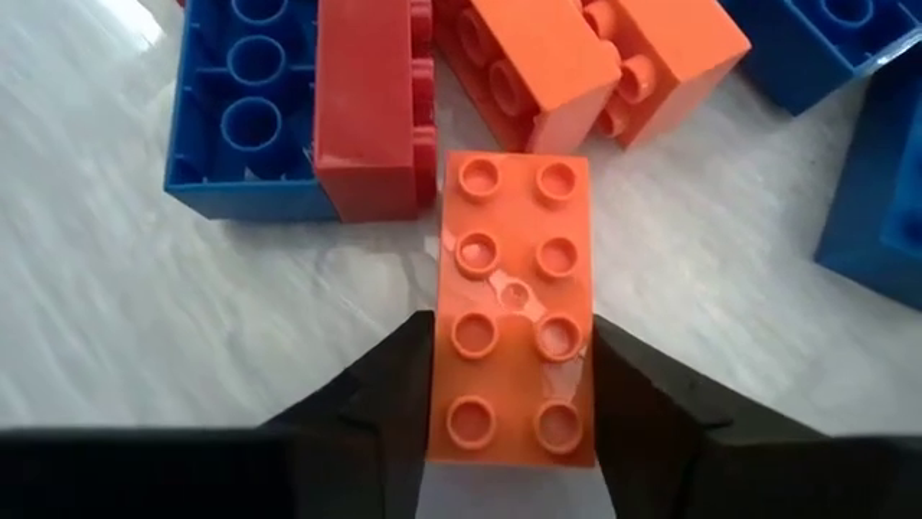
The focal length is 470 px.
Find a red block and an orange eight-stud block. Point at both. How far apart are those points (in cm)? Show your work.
Red block: pixel (372, 104), depth ≈ 8.9 cm
Orange eight-stud block: pixel (513, 310), depth ≈ 9.3 cm
Gap across the image ≈ 4.8 cm
Depth gap = 9.3 − 8.9 = 0.4 cm
Straight-line distance = √(gap across the image² + depth gap²) = √(4.8² + 0.4²) = 4.8 cm
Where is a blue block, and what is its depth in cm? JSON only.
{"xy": [245, 113], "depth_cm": 10.0}
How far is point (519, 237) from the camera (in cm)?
9.6
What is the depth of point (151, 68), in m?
0.128
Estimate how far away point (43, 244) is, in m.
0.115
